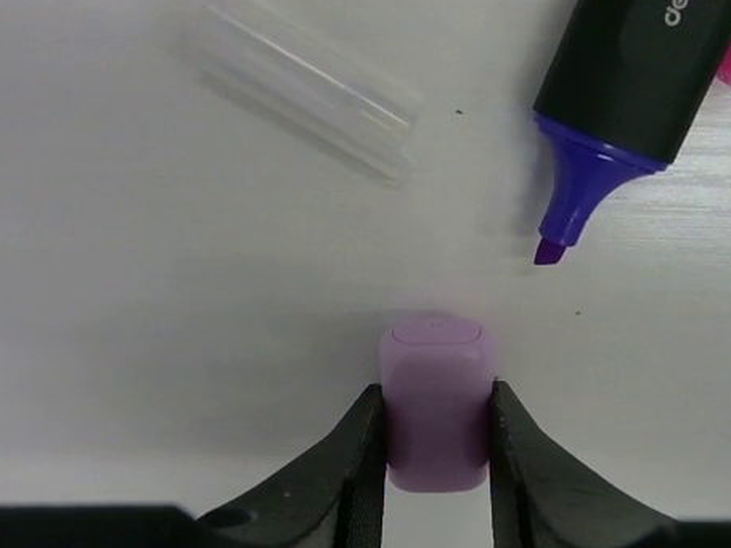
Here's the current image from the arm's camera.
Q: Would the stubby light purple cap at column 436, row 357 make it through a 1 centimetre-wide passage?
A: no
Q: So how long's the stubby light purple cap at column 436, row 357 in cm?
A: 3.9
